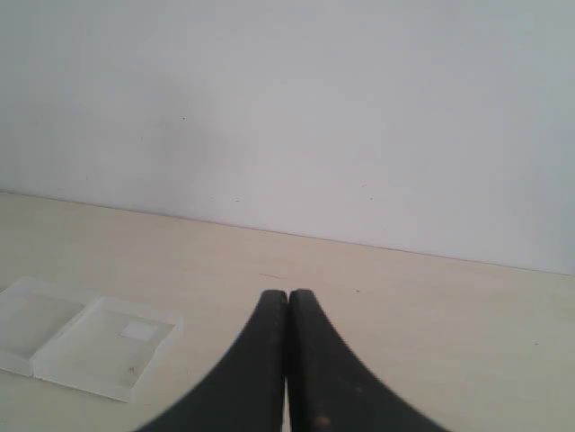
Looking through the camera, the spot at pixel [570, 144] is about 60.7 centimeters away.
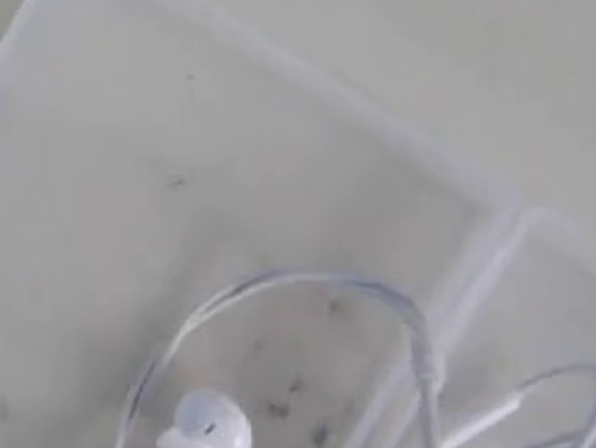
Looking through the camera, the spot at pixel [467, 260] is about 20.7 centimeters away.
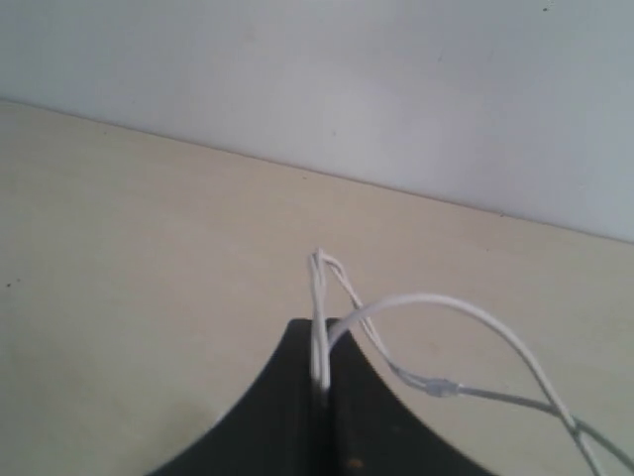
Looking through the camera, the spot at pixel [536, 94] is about 34.5 centimeters away.
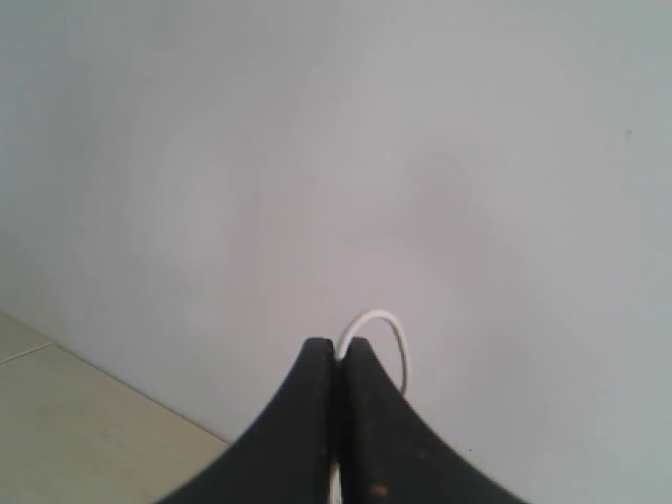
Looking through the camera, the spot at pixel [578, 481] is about 52.7 centimeters away.
